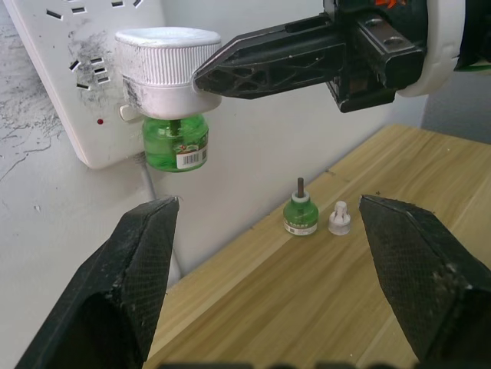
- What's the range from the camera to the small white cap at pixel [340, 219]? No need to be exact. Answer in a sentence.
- The camera is separated from the small white cap at pixel [340, 219] by 37 centimeters.
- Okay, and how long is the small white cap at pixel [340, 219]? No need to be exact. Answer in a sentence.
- At its longest, the small white cap at pixel [340, 219] measures roughly 4 centimeters.
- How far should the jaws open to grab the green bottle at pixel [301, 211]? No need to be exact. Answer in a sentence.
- A gripper closing on the green bottle at pixel [301, 211] needs an opening of about 4 centimeters.
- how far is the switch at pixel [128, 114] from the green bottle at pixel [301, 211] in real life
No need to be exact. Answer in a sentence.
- A string stretched from the green bottle at pixel [301, 211] to the switch at pixel [128, 114] would measure 23 centimeters.
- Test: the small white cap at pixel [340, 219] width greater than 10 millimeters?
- Yes
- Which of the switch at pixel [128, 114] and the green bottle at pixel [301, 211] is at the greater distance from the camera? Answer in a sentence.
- Depth comparison of the switch at pixel [128, 114] and the green bottle at pixel [301, 211]: the farther is the green bottle.
